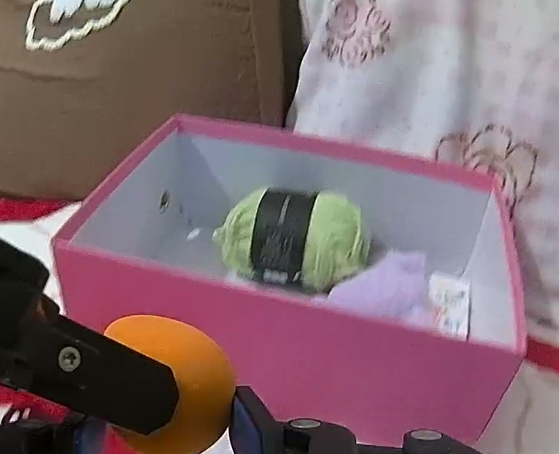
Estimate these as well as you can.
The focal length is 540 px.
Comparing how far the brown pillow at pixel column 59, row 62 and the open box at pixel column 280, row 357 are from the camera, the farther is the brown pillow.
In this image, the depth of the surface at column 529, row 175 is roughly 44 centimeters.
Looking through the camera, the surface at column 311, row 49 is about 51 centimeters away.
